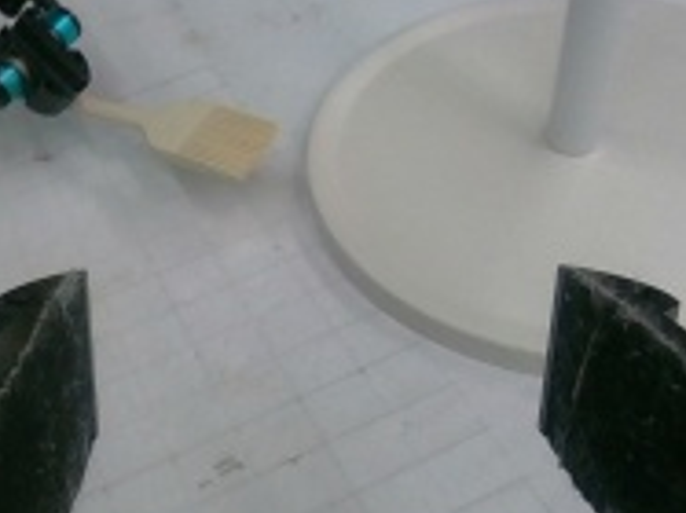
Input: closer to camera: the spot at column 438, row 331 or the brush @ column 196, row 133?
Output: spot at column 438, row 331
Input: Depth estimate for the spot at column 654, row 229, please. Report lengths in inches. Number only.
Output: 11.6
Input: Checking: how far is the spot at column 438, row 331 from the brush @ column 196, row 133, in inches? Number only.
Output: 5.3
